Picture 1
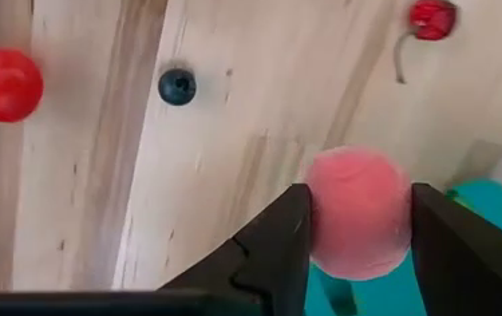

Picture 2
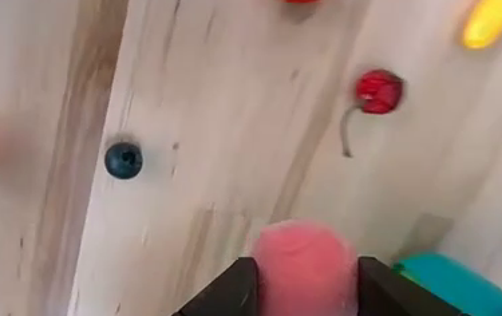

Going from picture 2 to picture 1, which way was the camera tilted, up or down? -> down
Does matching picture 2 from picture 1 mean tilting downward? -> no
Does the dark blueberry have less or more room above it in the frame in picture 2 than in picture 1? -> more
